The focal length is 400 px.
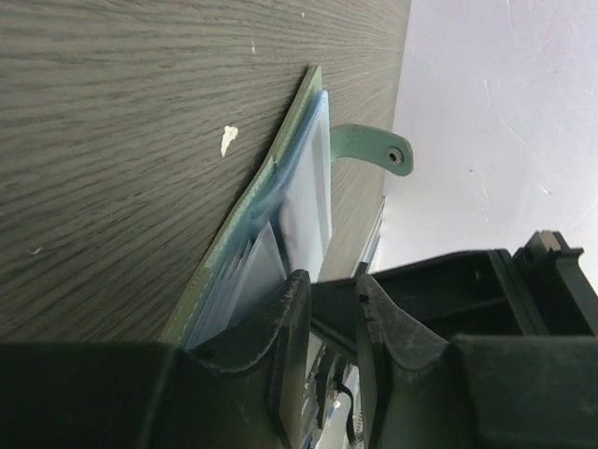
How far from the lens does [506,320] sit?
0.145 meters

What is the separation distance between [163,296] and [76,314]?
26 mm

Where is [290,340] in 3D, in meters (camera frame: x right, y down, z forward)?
(-0.002, 0.025, 0.089)

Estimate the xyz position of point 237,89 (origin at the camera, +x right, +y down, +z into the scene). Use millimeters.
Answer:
(-16, -37, 111)

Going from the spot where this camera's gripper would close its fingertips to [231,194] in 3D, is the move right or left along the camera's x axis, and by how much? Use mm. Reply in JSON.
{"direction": "left", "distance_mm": 31}

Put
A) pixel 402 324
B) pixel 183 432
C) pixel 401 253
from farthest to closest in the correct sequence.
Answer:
pixel 401 253 > pixel 402 324 > pixel 183 432

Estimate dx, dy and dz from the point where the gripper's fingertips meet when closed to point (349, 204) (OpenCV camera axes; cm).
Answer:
(3.2, -3.6, 18.8)

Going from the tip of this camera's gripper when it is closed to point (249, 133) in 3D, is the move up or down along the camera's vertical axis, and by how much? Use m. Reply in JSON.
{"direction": "up", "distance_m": 0.046}

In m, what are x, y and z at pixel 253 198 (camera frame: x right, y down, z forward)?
(-0.014, -0.008, 0.127)

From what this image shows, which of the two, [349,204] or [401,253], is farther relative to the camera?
[401,253]

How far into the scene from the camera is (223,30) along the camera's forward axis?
99 mm

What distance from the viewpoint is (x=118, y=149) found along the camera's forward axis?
7.3cm

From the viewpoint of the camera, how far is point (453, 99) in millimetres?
576

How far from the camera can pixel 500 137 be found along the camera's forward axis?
0.577 meters

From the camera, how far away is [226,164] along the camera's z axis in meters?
0.113

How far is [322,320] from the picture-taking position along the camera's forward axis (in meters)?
0.158

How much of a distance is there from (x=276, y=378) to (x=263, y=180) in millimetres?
72

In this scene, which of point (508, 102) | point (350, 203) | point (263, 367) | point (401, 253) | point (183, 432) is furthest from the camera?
point (401, 253)

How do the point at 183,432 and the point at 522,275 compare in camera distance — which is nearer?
the point at 183,432

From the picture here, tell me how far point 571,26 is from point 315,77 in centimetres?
52.0

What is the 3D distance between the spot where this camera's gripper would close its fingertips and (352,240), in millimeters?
246

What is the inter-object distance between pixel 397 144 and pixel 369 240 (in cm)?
35.3

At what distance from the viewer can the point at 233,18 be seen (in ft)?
0.335

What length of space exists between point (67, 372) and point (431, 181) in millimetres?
650

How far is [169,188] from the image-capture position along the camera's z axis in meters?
0.090

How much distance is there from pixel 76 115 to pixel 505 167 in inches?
25.04

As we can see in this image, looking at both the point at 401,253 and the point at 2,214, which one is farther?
the point at 401,253
